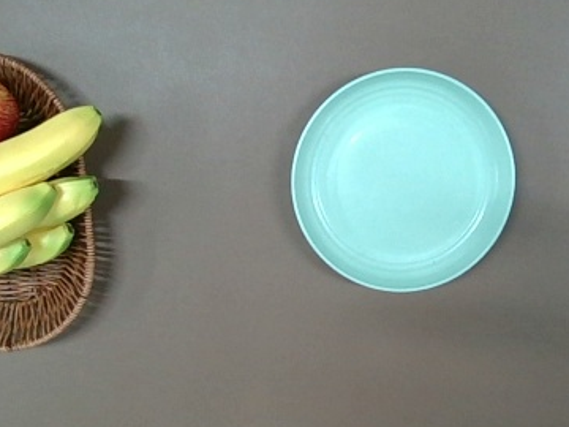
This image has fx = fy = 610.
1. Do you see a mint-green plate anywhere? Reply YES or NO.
YES.
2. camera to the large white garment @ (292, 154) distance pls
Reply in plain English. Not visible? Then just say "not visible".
not visible
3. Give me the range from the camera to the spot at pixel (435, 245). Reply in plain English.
The depth is 56.9 centimeters.
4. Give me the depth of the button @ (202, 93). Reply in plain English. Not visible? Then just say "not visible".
not visible
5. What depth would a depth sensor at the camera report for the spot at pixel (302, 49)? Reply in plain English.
About 56.6 centimeters from the camera.
